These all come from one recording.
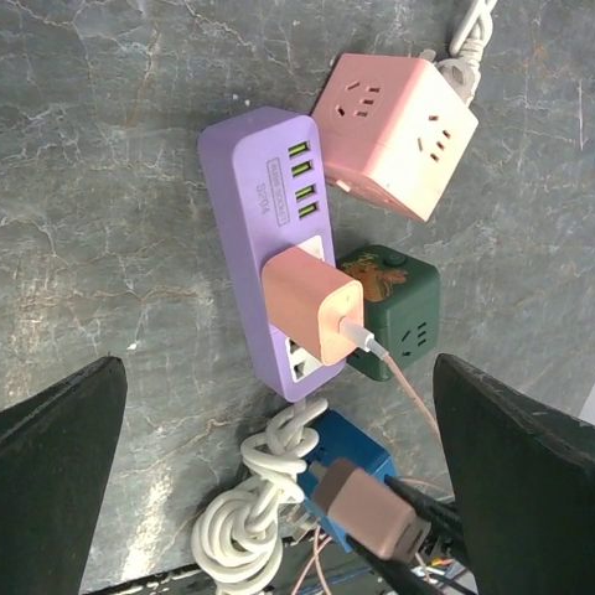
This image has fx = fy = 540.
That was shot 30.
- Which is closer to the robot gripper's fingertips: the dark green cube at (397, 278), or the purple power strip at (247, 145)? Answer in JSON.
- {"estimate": "purple power strip"}
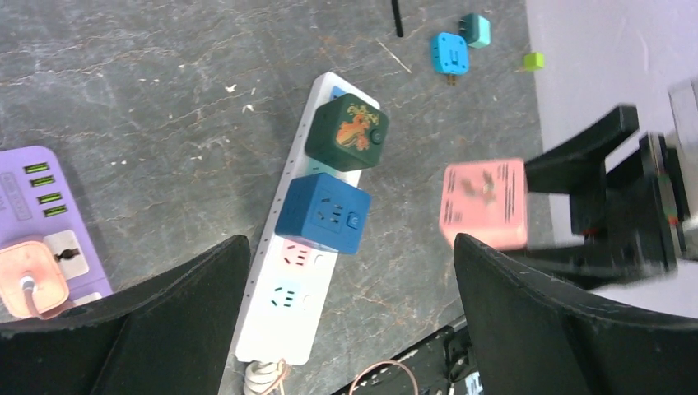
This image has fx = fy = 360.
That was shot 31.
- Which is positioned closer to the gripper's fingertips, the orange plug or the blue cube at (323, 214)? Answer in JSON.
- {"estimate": "blue cube"}
